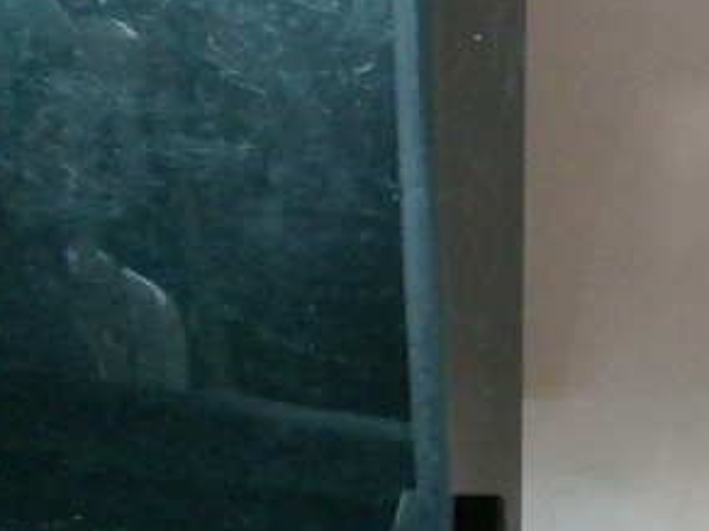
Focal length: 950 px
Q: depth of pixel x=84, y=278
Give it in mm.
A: That's 275 mm.
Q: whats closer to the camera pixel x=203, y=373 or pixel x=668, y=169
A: Pixel x=668, y=169, it seems.
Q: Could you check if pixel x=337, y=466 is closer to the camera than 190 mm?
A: Nope
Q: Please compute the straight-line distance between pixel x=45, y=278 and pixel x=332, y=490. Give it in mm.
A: It comes to 100 mm.
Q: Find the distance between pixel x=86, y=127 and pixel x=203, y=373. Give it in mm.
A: approx 72 mm
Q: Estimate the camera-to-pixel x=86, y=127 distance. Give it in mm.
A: Maybe 248 mm.
